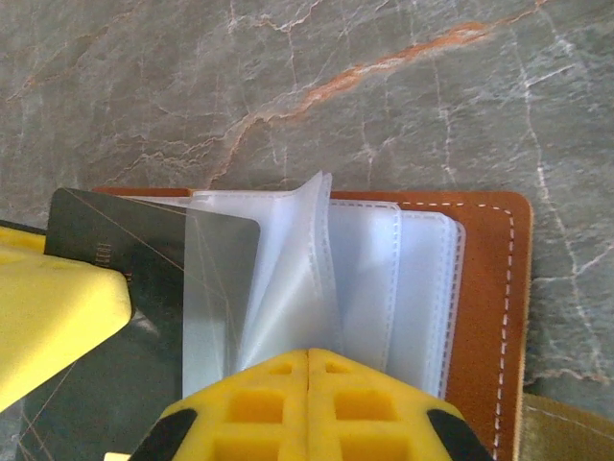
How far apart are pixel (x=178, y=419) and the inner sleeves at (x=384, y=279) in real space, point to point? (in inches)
2 inches

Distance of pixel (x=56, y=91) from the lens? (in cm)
Its depth is about 20 centimetres.

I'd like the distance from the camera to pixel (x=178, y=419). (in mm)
Estimated at 61 millimetres.

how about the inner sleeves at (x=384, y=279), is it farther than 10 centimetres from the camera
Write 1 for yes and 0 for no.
0

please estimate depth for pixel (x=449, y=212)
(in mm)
That's 84 millimetres.

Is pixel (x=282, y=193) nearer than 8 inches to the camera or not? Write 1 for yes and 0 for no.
1

